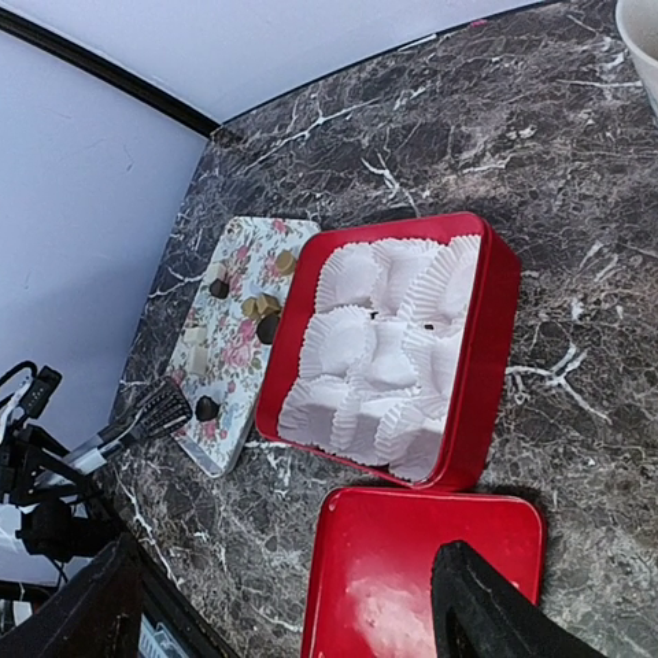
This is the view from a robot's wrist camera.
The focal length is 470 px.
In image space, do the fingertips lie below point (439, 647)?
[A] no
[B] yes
A
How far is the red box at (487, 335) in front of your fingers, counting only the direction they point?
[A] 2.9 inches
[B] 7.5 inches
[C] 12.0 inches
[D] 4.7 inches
B
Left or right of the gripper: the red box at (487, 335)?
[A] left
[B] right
B
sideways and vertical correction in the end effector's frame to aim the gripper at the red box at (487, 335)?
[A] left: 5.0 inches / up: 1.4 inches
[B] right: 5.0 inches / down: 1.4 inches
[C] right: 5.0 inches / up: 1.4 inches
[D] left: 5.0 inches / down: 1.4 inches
B
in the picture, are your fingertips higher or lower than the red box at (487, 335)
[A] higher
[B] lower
B
